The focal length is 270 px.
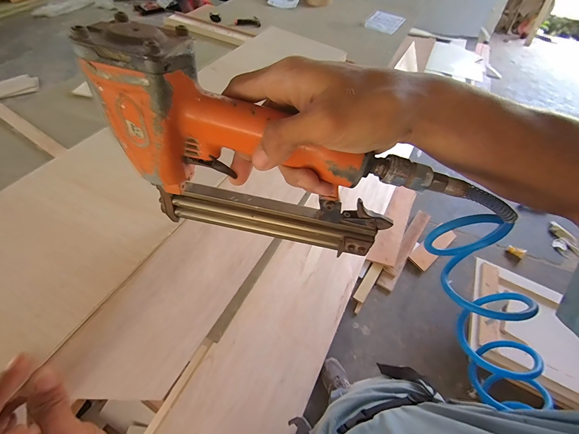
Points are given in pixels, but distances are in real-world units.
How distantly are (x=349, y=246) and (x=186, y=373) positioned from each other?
0.665m

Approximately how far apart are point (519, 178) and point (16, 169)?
4.386ft

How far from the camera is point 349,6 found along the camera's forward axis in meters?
1.673

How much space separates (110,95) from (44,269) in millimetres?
189

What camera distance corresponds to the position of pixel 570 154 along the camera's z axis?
0.213 metres

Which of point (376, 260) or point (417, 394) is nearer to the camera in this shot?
point (417, 394)

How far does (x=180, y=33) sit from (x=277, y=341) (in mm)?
971

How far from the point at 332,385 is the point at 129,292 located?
1154 mm

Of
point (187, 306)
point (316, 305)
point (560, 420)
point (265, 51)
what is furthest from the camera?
point (316, 305)

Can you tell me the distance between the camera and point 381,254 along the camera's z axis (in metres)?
1.566

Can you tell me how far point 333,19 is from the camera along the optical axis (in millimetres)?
1620

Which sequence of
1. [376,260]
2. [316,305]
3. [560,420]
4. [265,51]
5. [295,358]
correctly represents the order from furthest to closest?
1. [376,260]
2. [316,305]
3. [295,358]
4. [265,51]
5. [560,420]

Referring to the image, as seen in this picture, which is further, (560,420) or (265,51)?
(265,51)

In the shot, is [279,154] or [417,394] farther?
[417,394]

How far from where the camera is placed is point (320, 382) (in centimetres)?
121.9

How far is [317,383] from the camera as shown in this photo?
47.61 inches

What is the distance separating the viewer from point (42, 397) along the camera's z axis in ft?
0.685

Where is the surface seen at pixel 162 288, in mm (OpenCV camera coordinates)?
(-156, 88, 333)

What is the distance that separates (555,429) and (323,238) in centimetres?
26.3

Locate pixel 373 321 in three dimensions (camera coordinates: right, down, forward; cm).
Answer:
(43.7, 54.1, 139.8)

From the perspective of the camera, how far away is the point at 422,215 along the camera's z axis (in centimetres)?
172.3

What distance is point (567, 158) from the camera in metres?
0.214

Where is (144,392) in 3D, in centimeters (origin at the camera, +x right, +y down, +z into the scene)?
(-23.6, 28.7, 44.2)
